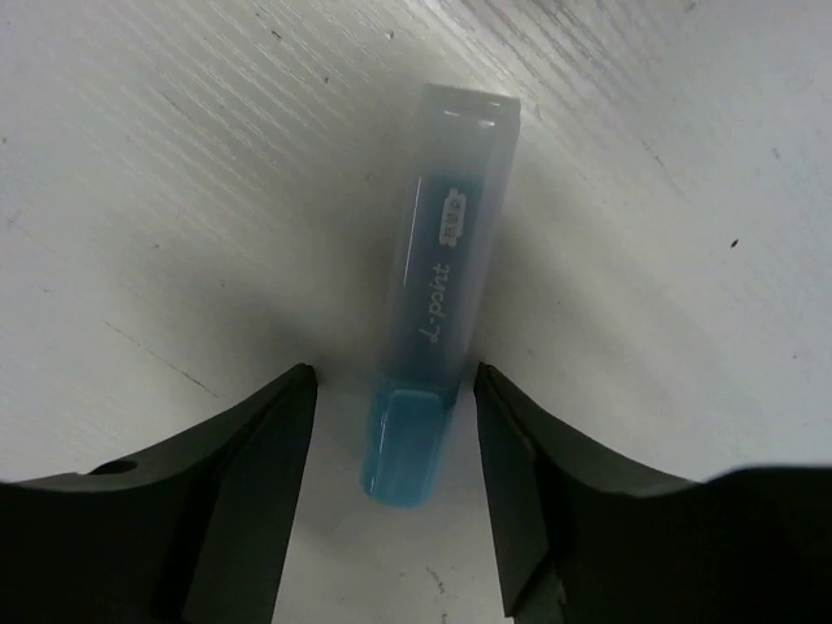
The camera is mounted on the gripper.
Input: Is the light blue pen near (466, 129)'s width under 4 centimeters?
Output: Yes.
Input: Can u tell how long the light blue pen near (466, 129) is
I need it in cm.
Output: Maybe 11 centimeters.
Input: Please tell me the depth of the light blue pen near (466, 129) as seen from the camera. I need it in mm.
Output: 119 millimeters or so.
